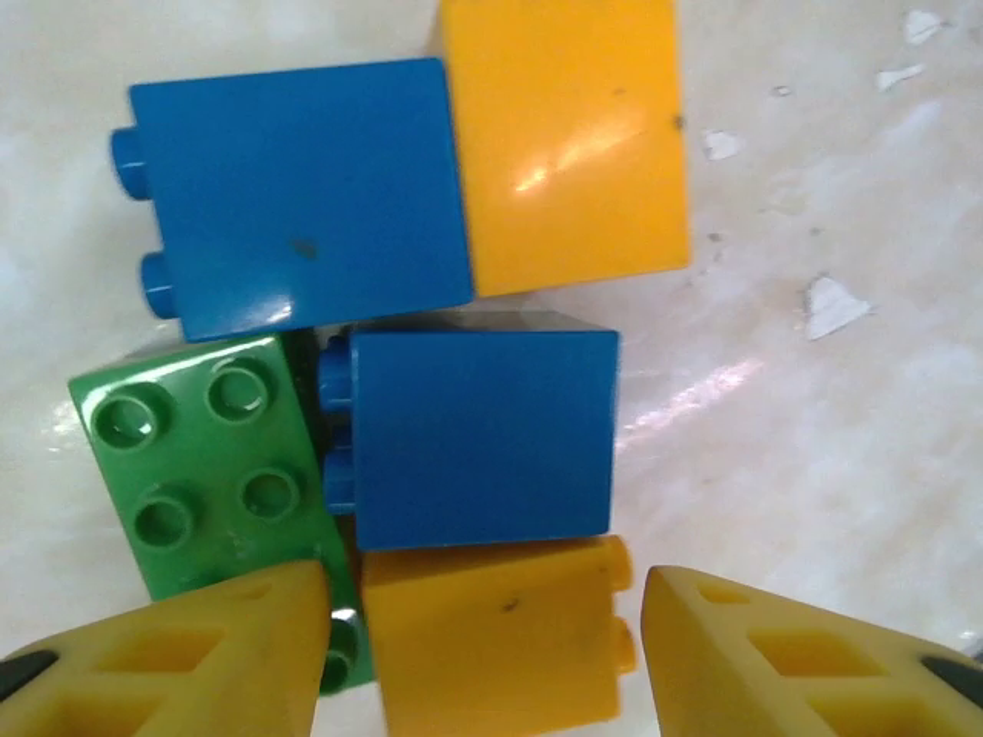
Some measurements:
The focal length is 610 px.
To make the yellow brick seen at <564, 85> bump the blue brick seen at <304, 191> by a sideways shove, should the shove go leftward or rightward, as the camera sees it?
leftward
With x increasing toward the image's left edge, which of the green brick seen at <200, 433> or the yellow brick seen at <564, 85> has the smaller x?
the yellow brick
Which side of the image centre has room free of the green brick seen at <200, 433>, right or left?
right
